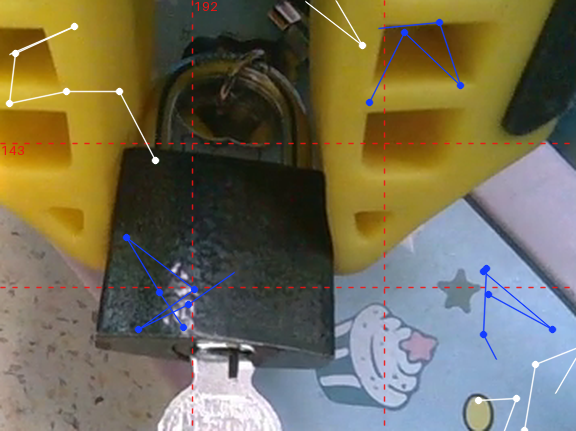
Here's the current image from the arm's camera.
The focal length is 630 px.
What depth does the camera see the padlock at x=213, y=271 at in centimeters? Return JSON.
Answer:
{"answer_cm": 8.2}
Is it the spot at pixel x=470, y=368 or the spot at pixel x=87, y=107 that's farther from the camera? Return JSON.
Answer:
{"answer": "spot at pixel x=470, y=368"}
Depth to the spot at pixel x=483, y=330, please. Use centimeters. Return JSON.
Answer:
{"answer_cm": 11.8}
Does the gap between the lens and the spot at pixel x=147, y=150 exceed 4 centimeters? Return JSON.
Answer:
{"answer": true}
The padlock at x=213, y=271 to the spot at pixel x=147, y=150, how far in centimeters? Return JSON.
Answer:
{"answer_cm": 1.9}
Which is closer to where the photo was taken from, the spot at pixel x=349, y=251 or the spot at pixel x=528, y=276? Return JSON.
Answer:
{"answer": "spot at pixel x=349, y=251"}
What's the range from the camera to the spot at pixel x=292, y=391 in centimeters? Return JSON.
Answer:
{"answer_cm": 11.2}
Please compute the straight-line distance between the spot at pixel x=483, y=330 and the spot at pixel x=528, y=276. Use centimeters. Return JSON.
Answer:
{"answer_cm": 1.3}
